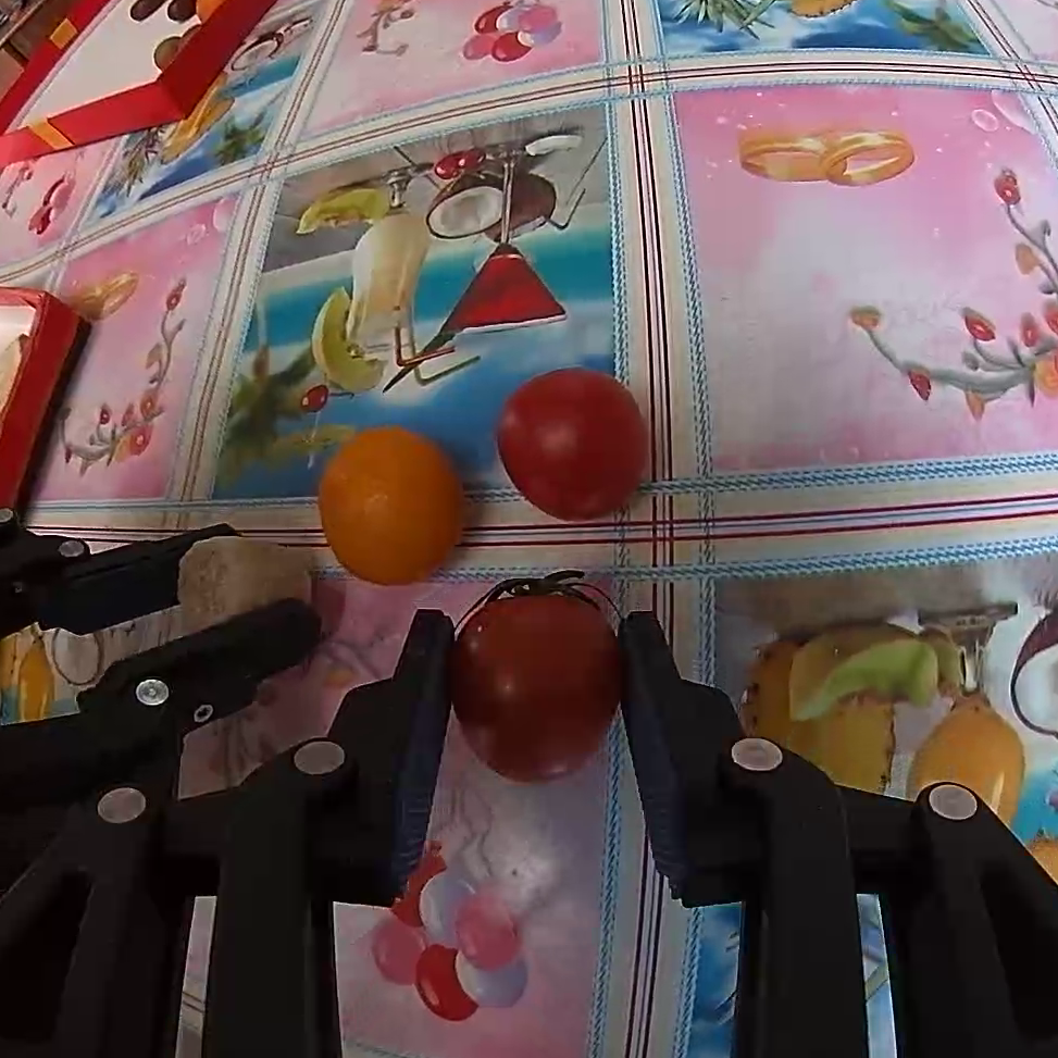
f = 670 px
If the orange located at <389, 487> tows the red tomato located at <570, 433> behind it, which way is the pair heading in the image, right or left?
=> left
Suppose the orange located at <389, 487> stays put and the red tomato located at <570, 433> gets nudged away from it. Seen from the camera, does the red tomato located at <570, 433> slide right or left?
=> right
